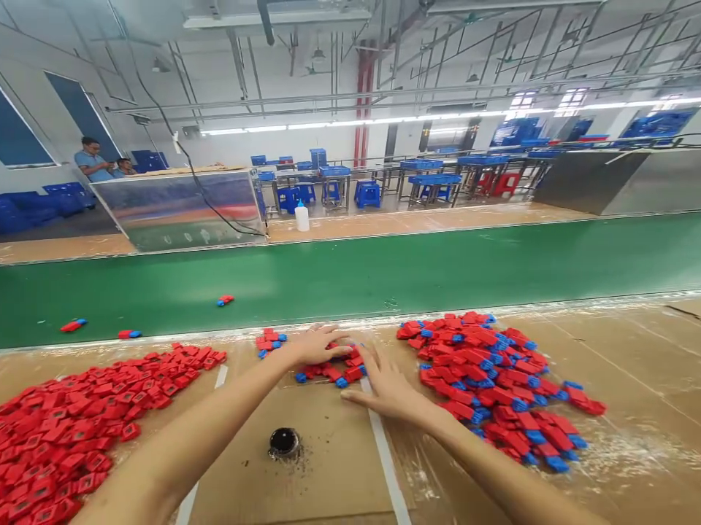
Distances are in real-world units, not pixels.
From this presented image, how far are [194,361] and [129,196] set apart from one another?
911 millimetres

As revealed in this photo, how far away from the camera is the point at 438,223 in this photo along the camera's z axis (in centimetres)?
131.3

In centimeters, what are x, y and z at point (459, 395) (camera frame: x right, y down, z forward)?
(16.5, 27.6, 39.7)

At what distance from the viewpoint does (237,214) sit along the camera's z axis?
935mm

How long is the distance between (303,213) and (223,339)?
0.86m

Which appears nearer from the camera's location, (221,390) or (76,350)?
(221,390)

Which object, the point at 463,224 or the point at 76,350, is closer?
the point at 76,350

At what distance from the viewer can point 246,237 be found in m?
1.02

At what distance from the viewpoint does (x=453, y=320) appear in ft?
1.91

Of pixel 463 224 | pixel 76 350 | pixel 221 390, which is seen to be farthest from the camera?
pixel 463 224

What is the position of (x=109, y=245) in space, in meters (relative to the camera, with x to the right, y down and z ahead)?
(-1.366, -0.135, 1.088)

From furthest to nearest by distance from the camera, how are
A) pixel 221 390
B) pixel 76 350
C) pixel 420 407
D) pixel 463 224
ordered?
pixel 463 224, pixel 76 350, pixel 420 407, pixel 221 390

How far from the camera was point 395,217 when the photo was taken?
1328mm

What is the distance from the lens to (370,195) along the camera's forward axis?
4.36 meters

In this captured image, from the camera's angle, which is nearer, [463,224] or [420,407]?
[420,407]

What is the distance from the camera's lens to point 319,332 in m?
0.49

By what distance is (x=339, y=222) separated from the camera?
4.287 ft

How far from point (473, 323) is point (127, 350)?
779mm

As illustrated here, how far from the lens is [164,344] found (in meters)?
0.47

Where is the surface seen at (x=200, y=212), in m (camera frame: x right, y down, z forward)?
(-0.631, -0.284, 0.886)

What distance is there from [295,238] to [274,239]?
0.342 ft

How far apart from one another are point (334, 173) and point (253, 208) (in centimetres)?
289.3

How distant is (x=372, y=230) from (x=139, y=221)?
42.26 inches
